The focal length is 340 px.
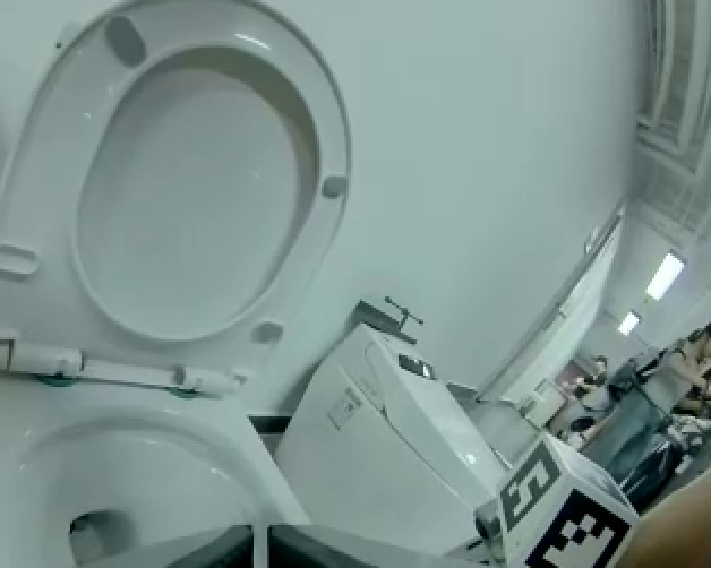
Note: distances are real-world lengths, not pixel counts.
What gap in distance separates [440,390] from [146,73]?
101.0cm

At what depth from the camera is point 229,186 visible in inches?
13.40

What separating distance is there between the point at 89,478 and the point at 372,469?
2.122 ft

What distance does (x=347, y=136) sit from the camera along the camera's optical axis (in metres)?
0.413

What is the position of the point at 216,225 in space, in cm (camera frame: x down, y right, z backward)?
(-6.7, -14.2, -34.4)

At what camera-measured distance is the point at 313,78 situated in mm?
353

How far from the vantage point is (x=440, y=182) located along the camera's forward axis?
0.994 metres

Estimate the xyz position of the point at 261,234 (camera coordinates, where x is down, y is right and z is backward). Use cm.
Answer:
(-6.0, -10.5, -38.9)

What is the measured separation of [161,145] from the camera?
0.275 meters

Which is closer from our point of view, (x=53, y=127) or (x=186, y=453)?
(x=53, y=127)

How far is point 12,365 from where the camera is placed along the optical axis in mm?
204

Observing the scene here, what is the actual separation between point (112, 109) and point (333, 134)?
0.238 meters

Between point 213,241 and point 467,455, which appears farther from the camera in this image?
point 467,455

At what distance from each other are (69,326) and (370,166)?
2.242ft

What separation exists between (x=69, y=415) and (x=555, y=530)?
413 mm

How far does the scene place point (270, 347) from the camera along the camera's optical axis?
44.9cm

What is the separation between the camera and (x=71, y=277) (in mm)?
235

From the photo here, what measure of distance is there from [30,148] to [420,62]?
763mm

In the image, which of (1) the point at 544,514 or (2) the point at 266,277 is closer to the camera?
(1) the point at 544,514

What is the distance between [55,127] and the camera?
0.193 metres

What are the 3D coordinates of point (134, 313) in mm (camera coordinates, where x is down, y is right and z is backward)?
(23, -225, -305)

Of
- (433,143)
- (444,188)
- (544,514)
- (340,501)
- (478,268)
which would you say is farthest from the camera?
(478,268)

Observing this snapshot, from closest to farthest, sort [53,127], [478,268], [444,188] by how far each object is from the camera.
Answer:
[53,127] < [444,188] < [478,268]
